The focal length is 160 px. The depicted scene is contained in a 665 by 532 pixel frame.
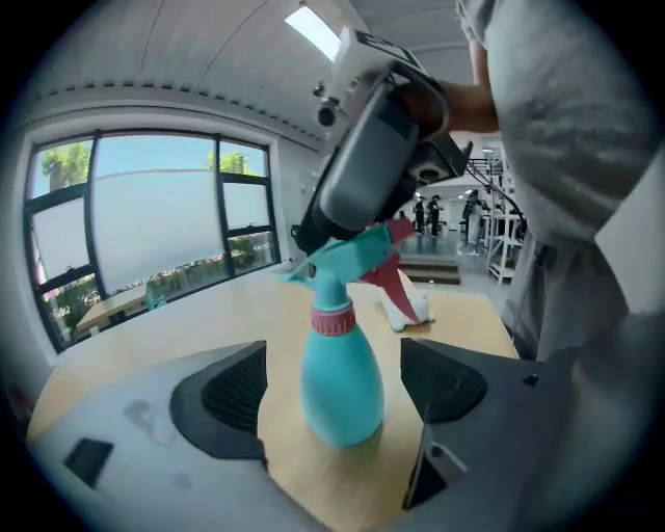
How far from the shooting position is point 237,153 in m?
1.95

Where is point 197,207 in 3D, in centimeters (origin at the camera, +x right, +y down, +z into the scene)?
(-186.5, -79.3, 165.2)

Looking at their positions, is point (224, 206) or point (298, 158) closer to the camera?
point (224, 206)

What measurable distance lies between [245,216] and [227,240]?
500 millimetres

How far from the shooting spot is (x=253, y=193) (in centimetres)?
230.1

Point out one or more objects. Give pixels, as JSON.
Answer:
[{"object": "spray bottle", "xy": [340, 384]}, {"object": "glaring ceiling strip", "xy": [317, 30]}, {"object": "windows", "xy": [156, 218]}]

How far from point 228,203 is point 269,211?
2.487 feet

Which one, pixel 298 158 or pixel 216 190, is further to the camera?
pixel 298 158

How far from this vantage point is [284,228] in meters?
2.61

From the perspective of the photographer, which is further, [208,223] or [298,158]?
[298,158]

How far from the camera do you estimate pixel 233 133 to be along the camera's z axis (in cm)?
170.4

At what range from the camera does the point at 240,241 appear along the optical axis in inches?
88.18

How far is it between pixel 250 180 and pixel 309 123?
1505mm

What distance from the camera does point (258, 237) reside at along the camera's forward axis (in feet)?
8.23

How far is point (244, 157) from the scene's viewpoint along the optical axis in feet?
6.79

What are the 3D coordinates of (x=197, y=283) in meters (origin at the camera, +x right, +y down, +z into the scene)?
(-1.948, 0.250, 1.798)

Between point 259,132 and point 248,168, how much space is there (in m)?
0.62

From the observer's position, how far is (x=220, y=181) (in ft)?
5.95
